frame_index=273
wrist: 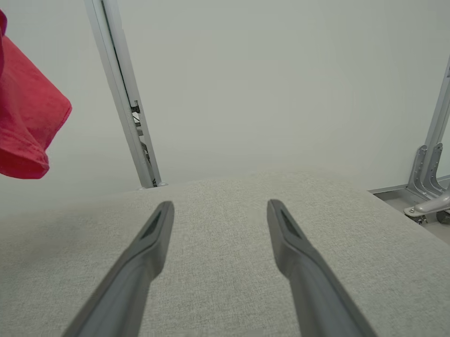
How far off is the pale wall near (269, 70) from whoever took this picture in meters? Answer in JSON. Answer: {"value_m": 0.677}
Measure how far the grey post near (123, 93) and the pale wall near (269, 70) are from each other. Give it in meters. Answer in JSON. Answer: {"value_m": 0.410}
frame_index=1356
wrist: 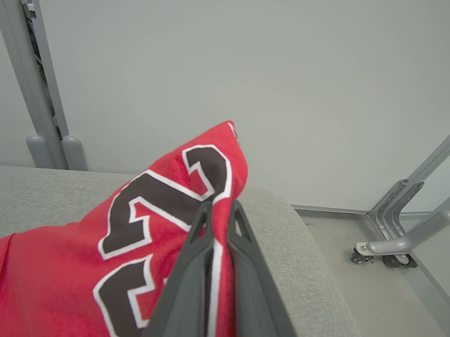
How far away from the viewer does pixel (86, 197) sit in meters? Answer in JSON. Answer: {"value_m": 0.262}
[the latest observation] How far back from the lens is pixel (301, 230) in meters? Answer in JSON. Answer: {"value_m": 0.309}
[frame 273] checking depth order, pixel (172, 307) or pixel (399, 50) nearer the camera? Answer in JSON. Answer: {"value": "pixel (172, 307)"}
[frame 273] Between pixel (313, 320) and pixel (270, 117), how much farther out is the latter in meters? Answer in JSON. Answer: {"value_m": 0.670}
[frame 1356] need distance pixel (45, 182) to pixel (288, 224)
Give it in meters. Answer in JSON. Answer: {"value_m": 0.312}
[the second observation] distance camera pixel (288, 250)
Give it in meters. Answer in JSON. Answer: {"value_m": 0.274}
